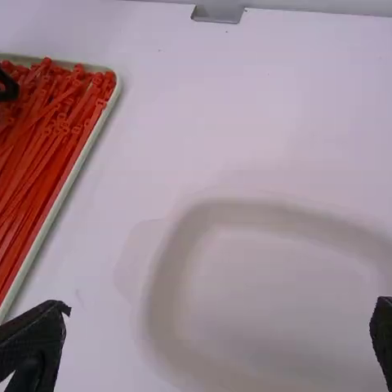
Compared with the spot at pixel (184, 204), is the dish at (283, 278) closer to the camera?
yes

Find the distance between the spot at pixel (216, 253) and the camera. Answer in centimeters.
In camera coordinates, the spot at pixel (216, 253) has a depth of 27 cm.

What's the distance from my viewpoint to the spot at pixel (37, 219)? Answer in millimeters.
In camera coordinates, the spot at pixel (37, 219) has a depth of 311 mm.

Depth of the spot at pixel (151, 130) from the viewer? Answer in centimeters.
Measured from the camera, the spot at pixel (151, 130) is 34 cm away.

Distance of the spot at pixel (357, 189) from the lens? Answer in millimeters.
The spot at pixel (357, 189) sits 272 mm from the camera.

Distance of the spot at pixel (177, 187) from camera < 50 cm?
yes

